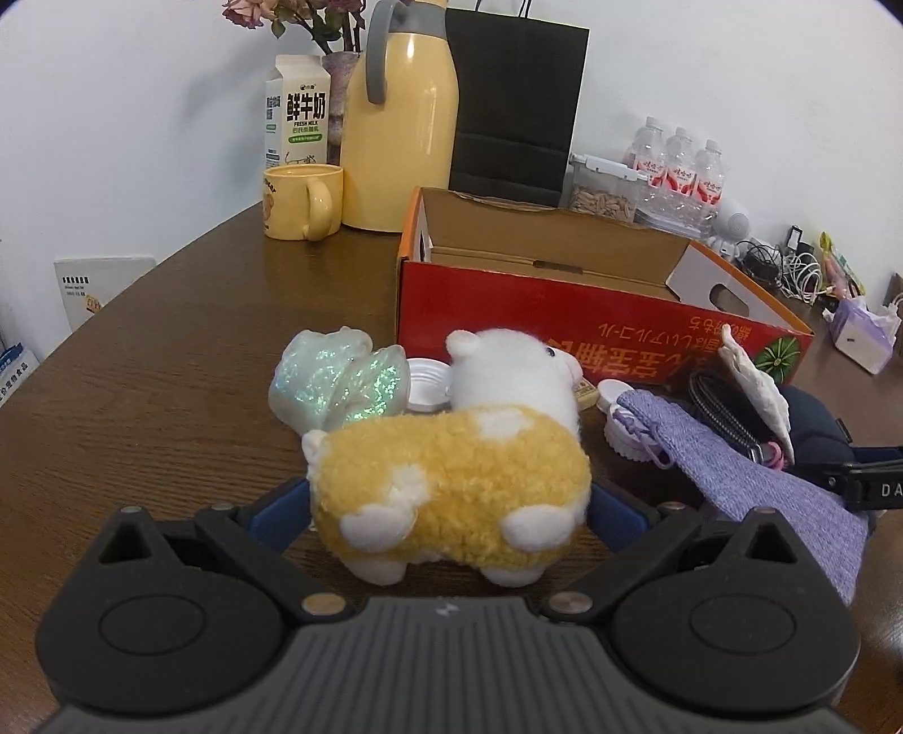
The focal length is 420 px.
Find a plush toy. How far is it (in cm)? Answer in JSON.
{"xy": [484, 485], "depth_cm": 12.3}
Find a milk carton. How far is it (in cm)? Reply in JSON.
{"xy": [299, 80], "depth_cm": 42.8}
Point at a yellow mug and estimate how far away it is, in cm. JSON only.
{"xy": [302, 195], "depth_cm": 39.9}
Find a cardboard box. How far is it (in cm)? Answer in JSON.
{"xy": [638, 301], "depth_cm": 22.6}
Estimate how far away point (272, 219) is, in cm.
42.1
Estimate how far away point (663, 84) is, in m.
0.533
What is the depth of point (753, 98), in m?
0.508
